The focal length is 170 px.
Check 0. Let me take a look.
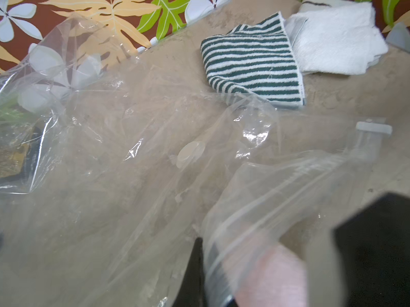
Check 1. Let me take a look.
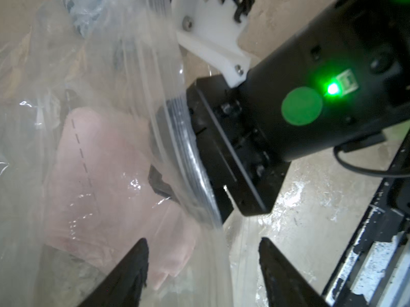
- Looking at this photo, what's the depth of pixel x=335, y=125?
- approx. 6.9 cm
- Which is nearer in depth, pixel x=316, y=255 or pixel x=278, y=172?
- pixel x=278, y=172
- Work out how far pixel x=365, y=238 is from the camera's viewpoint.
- approx. 20.6 cm
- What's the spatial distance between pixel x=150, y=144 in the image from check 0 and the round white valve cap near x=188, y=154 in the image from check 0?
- approx. 8.6 cm
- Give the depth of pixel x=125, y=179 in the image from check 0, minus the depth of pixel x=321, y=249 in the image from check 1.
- 12.2 cm
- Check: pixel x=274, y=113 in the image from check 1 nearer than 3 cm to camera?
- no
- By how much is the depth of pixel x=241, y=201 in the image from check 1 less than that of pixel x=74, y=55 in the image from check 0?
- 35.3 cm
